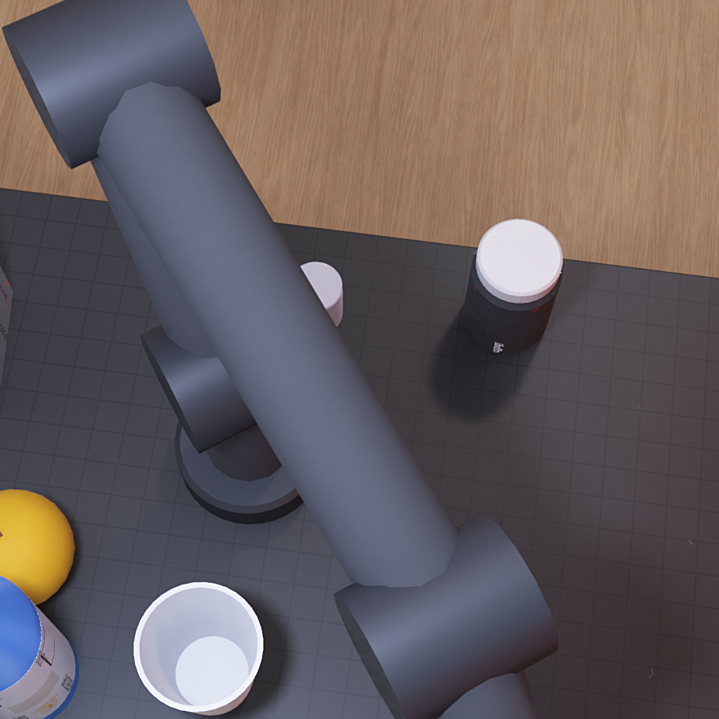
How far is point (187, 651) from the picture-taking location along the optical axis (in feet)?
3.130

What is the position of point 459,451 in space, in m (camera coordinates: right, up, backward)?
(0.069, -0.064, -1.010)

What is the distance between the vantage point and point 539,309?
3.179 ft

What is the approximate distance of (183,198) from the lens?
69.6 centimetres

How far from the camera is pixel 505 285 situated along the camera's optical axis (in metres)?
0.946

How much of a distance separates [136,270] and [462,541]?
445 millimetres

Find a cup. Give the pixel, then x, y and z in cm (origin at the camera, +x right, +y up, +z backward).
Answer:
[199,648], at (-10.5, -19.0, -95.5)

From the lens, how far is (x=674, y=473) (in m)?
1.006

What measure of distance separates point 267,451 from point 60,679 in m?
0.189

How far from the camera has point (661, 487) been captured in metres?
1.002

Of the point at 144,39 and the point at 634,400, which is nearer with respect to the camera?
the point at 144,39

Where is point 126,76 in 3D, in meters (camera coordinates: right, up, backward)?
(-0.111, 0.135, -0.696)

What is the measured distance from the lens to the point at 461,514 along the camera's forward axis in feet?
3.261

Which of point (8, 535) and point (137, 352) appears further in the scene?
point (137, 352)

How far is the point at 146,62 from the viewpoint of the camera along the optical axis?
2.285ft

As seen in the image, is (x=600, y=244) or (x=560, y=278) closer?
(x=560, y=278)

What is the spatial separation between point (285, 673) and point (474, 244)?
97.7 cm

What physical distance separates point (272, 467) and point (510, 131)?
104.9 cm
